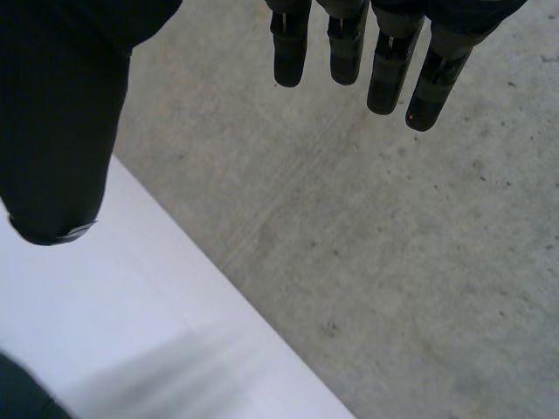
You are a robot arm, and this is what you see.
Query: I want the one farther from the camera, the surface at (546, 196) or the surface at (149, 362).
Result: The surface at (546, 196)
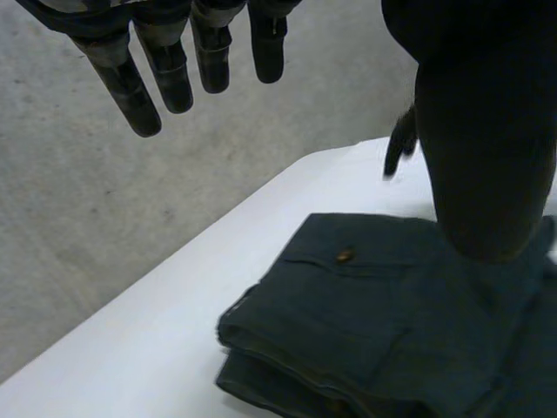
Query: I want the one farther from the camera, the surface at (491, 331) or the surface at (269, 216).
Result: The surface at (269, 216)
